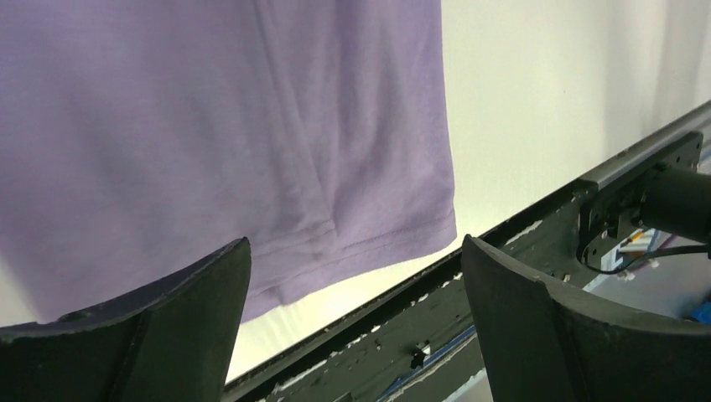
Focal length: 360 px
To reach the black mounting rail at x=553, y=238 from the image centre, should the gripper move away from or towards the image's left edge?
Answer: away from
Should a gripper that must stay clear of the hem at x=369, y=243 avoid moving left from the black mounting rail at x=553, y=238, as seen by the camera?
Answer: yes
